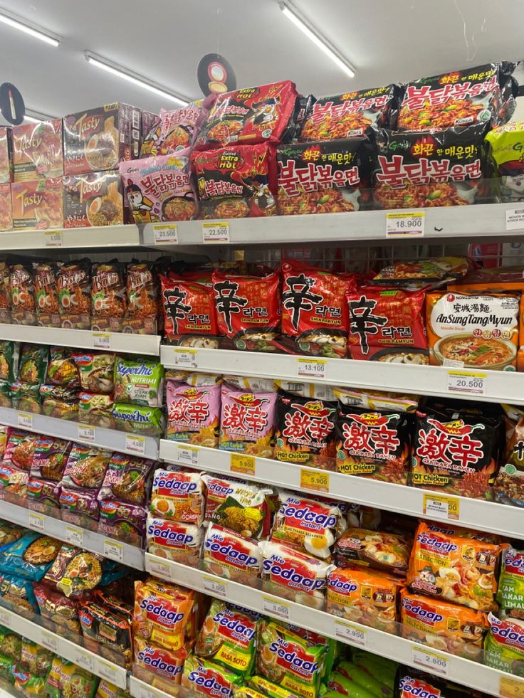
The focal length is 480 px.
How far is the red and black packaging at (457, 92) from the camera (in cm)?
122.9
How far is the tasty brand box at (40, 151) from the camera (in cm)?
193.1
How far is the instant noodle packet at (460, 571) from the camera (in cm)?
124.6
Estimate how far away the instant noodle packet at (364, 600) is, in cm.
133.2
